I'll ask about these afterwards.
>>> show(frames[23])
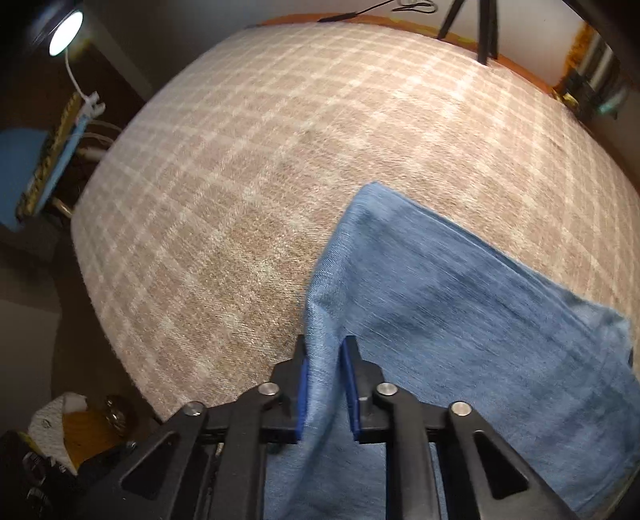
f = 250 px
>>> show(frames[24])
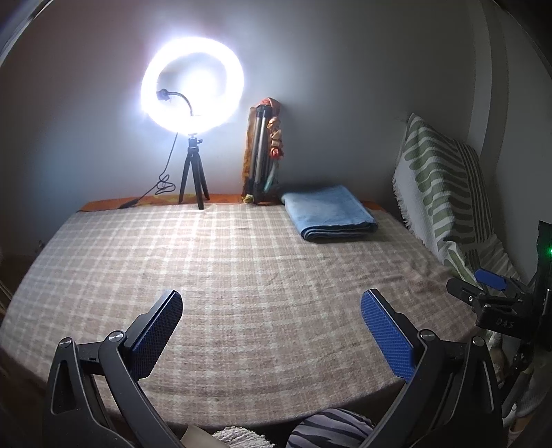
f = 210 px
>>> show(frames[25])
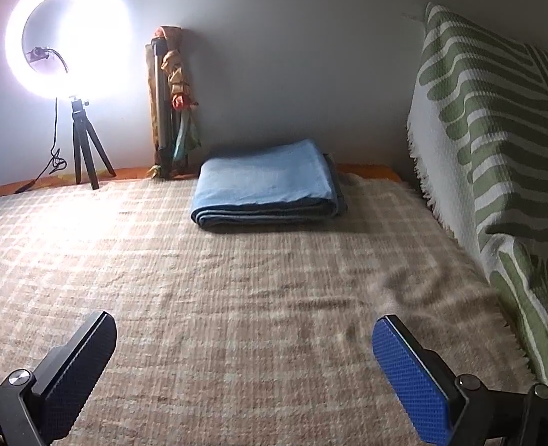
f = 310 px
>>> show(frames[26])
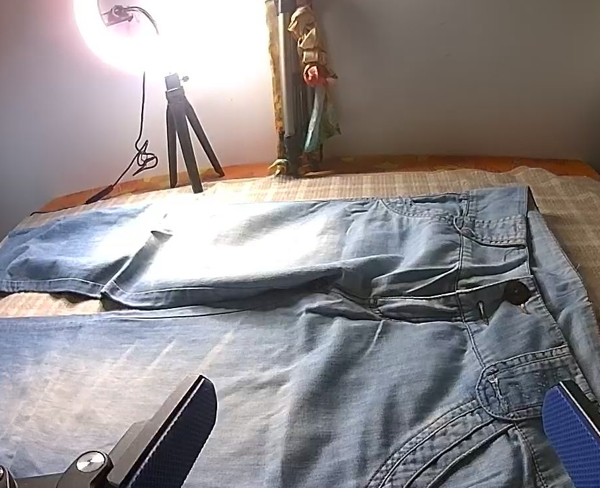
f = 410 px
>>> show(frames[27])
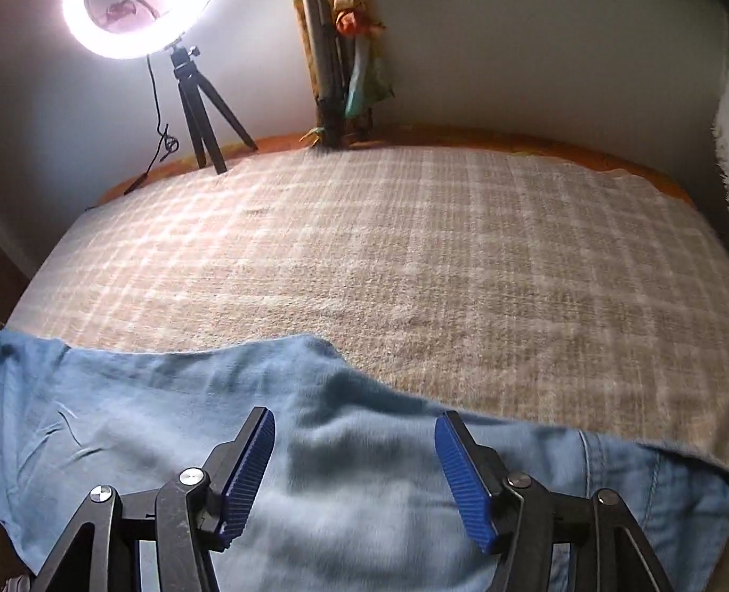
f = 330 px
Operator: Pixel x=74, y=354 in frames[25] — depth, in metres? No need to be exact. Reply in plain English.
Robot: Around 0.07 m.
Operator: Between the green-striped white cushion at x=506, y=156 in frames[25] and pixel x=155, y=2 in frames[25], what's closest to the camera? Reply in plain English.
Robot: The nearer one is the green-striped white cushion at x=506, y=156 in frames[25].
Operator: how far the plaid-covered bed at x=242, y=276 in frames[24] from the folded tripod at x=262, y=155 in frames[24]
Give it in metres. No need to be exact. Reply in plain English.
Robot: My estimate is 0.34 m.
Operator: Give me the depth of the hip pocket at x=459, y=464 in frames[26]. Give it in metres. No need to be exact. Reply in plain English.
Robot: Maybe 0.22 m.
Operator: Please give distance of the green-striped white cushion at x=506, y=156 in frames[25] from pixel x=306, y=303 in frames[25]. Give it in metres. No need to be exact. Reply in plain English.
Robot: It's about 0.40 m.
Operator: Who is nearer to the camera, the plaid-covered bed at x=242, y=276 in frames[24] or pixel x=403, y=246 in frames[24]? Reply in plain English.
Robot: The plaid-covered bed at x=242, y=276 in frames[24] is nearer the lens.
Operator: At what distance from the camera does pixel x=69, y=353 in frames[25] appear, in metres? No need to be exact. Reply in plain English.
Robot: I'd say 0.07 m.
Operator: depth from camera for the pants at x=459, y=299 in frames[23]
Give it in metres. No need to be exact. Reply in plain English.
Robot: Close to 0.13 m.
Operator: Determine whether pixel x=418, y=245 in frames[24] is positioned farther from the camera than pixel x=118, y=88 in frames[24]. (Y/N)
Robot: Y.
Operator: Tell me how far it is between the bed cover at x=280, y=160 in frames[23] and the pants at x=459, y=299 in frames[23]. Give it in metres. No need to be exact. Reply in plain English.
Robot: 0.15 m
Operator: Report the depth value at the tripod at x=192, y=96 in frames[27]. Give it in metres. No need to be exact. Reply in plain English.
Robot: 0.34 m or so.
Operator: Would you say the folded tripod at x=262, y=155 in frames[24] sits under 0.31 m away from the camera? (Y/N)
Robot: N.
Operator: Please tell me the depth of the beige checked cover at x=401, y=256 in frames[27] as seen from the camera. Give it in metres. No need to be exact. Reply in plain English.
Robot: Looks like 0.26 m.
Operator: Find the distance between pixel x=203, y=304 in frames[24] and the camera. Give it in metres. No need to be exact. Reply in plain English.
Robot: 0.32 m or so.
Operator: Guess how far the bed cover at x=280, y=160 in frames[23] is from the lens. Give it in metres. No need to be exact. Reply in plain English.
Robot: I'd estimate 0.16 m.
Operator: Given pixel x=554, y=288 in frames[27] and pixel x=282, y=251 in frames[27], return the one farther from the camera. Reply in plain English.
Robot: That's pixel x=282, y=251 in frames[27].
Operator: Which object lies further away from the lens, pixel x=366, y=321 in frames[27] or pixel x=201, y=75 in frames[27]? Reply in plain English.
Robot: My answer is pixel x=201, y=75 in frames[27].
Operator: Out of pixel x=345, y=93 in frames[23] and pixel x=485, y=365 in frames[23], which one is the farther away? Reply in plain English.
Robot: My answer is pixel x=345, y=93 in frames[23].
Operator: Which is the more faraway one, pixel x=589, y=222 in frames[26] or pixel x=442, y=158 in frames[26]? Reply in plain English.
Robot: My answer is pixel x=442, y=158 in frames[26].
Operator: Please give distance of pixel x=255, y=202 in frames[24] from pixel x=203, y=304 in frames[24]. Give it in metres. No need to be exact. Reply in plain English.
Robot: ~0.37 m
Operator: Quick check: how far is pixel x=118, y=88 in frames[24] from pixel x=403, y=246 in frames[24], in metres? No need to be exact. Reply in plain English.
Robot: Looks like 0.96 m.
